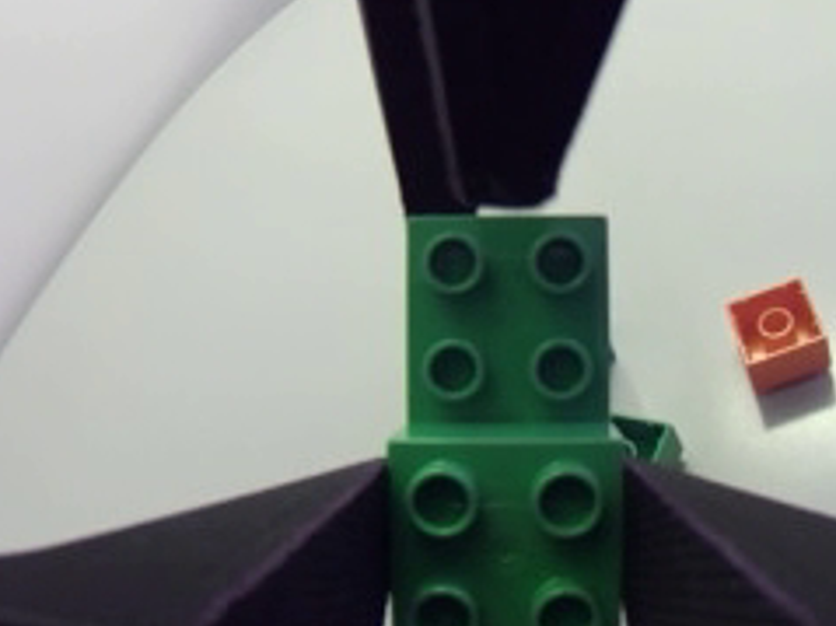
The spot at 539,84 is twenty-one centimetres above the table.
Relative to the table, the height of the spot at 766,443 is zero centimetres.
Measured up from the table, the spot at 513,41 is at twenty-one centimetres.
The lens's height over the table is twenty-five centimetres.
